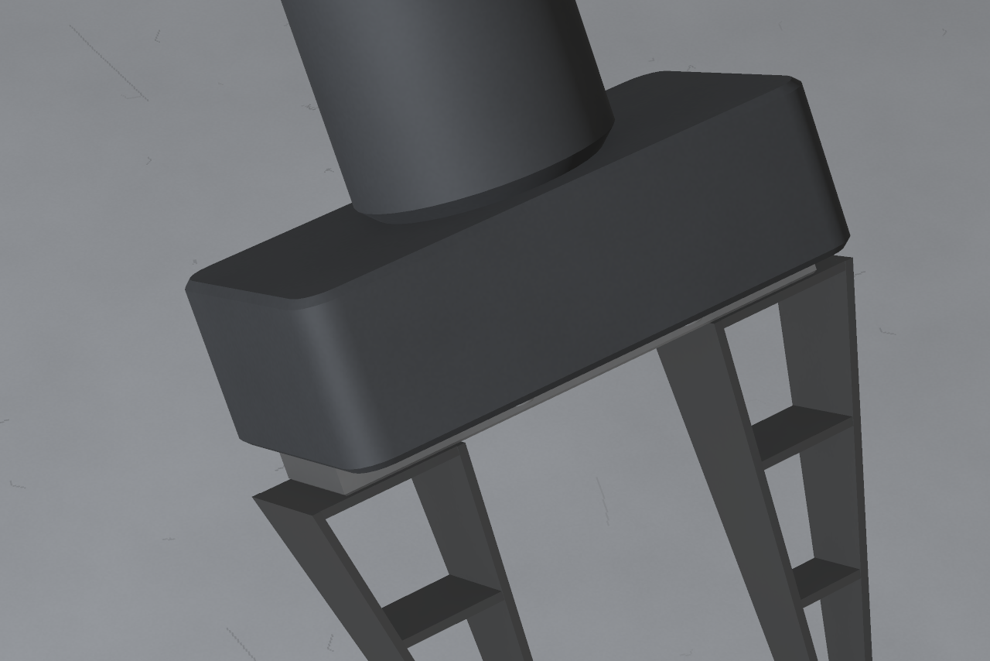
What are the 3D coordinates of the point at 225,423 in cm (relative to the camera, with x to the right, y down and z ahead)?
(-7.3, 2.5, 101.1)

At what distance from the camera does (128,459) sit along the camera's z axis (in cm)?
100.1

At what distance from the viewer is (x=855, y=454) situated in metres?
0.657

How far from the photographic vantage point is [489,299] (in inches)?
23.69

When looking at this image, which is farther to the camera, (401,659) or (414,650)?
(414,650)

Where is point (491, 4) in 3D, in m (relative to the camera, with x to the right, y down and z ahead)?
(-0.001, -0.053, 0.603)

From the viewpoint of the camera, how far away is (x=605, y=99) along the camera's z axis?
0.625 m

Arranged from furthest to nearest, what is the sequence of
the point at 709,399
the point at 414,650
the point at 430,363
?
the point at 414,650 → the point at 709,399 → the point at 430,363

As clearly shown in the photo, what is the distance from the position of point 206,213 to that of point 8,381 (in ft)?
0.277

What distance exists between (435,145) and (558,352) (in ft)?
0.129

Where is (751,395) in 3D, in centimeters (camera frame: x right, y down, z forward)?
(7.0, 1.8, 102.0)

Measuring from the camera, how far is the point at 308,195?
1075mm

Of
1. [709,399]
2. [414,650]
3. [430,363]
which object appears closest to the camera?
[430,363]

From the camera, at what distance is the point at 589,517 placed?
3.242 ft

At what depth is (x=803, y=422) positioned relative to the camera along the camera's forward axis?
66.1 centimetres

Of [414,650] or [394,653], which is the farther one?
[414,650]

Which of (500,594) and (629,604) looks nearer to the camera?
(500,594)

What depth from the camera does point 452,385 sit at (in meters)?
0.600

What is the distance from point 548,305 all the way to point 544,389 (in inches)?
0.55

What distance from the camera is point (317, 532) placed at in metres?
0.612

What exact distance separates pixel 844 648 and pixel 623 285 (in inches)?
3.81

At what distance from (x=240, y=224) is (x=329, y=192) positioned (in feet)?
0.094

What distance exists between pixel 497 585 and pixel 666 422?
38.8 centimetres
